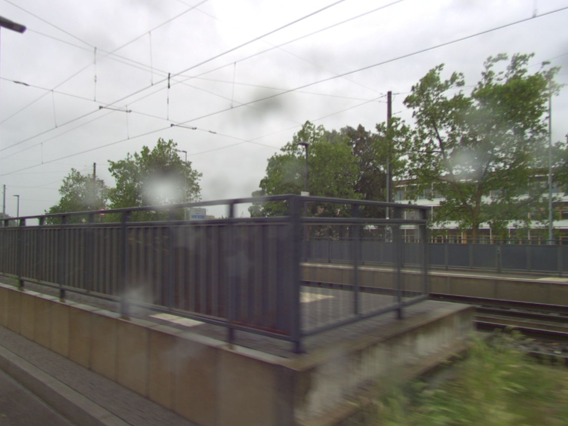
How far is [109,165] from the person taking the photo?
160ft

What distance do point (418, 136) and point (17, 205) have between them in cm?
3572

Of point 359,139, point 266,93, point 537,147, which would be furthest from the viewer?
point 359,139

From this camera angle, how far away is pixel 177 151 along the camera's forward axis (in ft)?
167

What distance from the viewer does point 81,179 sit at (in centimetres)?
6287

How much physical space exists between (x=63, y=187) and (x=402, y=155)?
52527 mm

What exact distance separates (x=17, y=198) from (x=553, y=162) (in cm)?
4383

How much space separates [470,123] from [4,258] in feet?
81.6

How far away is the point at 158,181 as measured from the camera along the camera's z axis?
147 feet

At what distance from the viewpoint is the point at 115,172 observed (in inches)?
1909

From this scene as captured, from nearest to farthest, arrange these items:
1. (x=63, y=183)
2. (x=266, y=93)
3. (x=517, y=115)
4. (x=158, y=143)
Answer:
(x=266, y=93), (x=517, y=115), (x=158, y=143), (x=63, y=183)

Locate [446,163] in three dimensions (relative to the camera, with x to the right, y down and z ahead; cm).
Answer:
(998, -295, 2794)

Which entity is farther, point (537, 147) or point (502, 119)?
point (537, 147)

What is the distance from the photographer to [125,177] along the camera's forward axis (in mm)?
46607

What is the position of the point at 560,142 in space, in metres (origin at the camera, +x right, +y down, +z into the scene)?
(15.23, -3.81, 25.74)

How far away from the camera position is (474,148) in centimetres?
2840

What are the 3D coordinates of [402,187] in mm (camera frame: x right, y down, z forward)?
(8857, -1893, 33875)

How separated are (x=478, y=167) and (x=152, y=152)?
1260 inches

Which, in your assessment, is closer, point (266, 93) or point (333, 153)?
point (266, 93)

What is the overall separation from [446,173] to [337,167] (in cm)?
734

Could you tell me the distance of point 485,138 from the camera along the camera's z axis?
93.9 ft

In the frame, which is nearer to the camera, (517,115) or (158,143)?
(517,115)

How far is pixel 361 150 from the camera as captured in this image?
4072 cm
